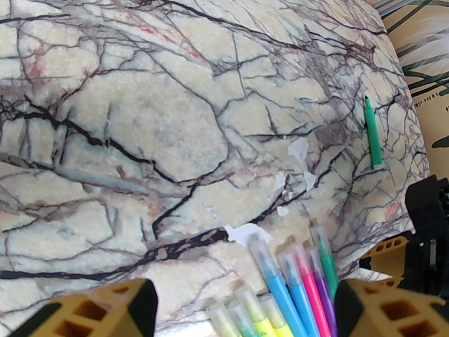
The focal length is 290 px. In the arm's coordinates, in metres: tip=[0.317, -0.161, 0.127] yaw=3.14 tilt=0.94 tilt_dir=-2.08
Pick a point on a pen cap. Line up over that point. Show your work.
Pen cap: pixel (219, 315)
Spot straight below the gripper: (141, 260)
Offset right in the picture ≈ 0.062 m
Offset up in the picture ≈ -0.047 m
Picture right, in the arm's axes = (cos(yaw), sin(yaw)) = (cos(3.14), sin(3.14)) = (-1.000, 0.002)
Picture up, in the arm's axes = (-sin(yaw), cos(yaw)) = (-0.002, -1.000)
Move = offset right × picture right + offset up × picture up = 0.062 × (-1.000, 0.002) + (-0.047) × (-0.002, -1.000) = (-0.062, 0.047) m
New position = tip + move = (0.317, -0.161) + (-0.062, 0.047) = (0.255, -0.114) m
Length of the move = √((-0.062)² + 0.047²) = 0.078 m
Already lined up (within 0.02 m)? 0.078 ≥ 0.02, so no
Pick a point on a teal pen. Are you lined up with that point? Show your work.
Teal pen: pixel (238, 312)
Spot straight below the gripper: (141, 260)
Offset right in the picture ≈ 0.079 m
Offset up in the picture ≈ -0.046 m
Picture right, in the arm's axes = (cos(yaw), sin(yaw)) = (cos(3.14), sin(3.14)) = (-1.000, 0.002)
Picture up, in the arm's axes = (-sin(yaw), cos(yaw)) = (-0.002, -1.000)
Move = offset right × picture right + offset up × picture up = 0.079 × (-1.000, 0.002) + (-0.046) × (-0.002, -1.000) = (-0.079, 0.046) m
New position = tip + move = (0.317, -0.161) + (-0.079, 0.046) = (0.238, -0.115) m
Length of the move = √((-0.079)² + 0.046²) = 0.091 m
Lined up (within 0.02 m)? 0.091 ≥ 0.02, so no
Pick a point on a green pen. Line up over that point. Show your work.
Green pen: pixel (368, 111)
Spot straight below the gripper: (141, 260)
Offset right in the picture ≈ 0.331 m
Offset up in the picture ≈ 0.206 m
Picture right, in the arm's axes = (cos(yaw), sin(yaw)) = (cos(3.14), sin(3.14)) = (-1.000, 0.002)
Picture up, in the arm's axes = (-sin(yaw), cos(yaw)) = (-0.002, -1.000)
Move = offset right × picture right + offset up × picture up = 0.331 × (-1.000, 0.002) + 0.206 × (-0.002, -1.000) = (-0.331, -0.205) m
New position = tip + move = (0.317, -0.161) + (-0.331, -0.205) = (-0.014, -0.366) m
Length of the move = √((-0.331)² + (-0.205)²) = 0.389 m
Already lined up (within 0.02 m)? 0.389 ≥ 0.02, so no
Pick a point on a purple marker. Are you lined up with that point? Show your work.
Purple marker: pixel (312, 252)
Spot straight below the gripper: (141, 260)
Offset right in the picture ≈ 0.171 m
Offset up in the picture ≈ 0.002 m
Picture right, in the arm's axes = (cos(yaw), sin(yaw)) = (cos(3.14), sin(3.14)) = (-1.000, 0.002)
Picture up, in the arm's axes = (-sin(yaw), cos(yaw)) = (-0.002, -1.000)
Move = offset right × picture right + offset up × picture up = 0.171 × (-1.000, 0.002) + 0.002 × (-0.002, -1.000) = (-0.171, -0.002) m
New position = tip + move = (0.317, -0.161) + (-0.171, -0.002) = (0.146, -0.163) m
Length of the move = √((-0.171)² + (-0.002)²) = 0.171 m
Lined up (within 0.02 m)? 0.171 ≥ 0.02, so no
